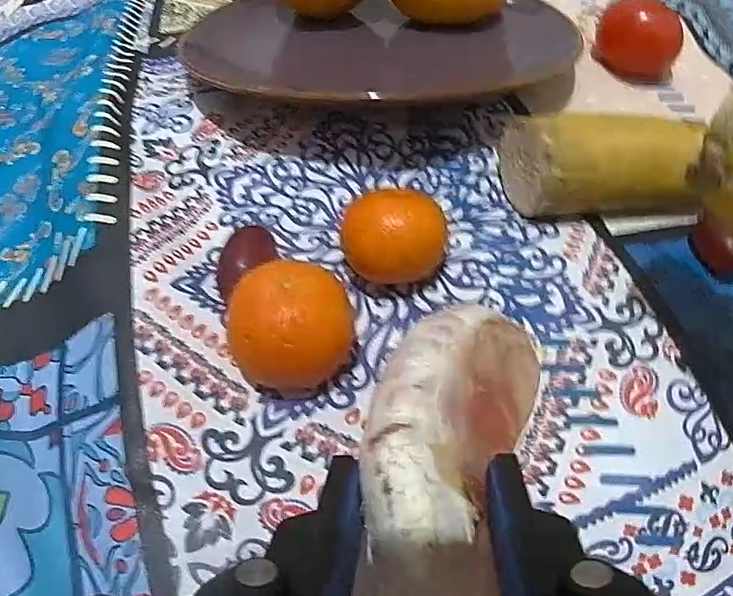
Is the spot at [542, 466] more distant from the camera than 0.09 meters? yes
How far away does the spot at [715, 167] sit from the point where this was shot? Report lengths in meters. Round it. ~0.11 meters
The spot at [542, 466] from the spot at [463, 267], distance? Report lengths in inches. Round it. ~3 inches
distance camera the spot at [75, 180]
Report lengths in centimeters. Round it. ~19 centimeters
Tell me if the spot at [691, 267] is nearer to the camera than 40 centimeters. yes
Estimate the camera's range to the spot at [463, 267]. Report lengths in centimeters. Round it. ~18 centimeters
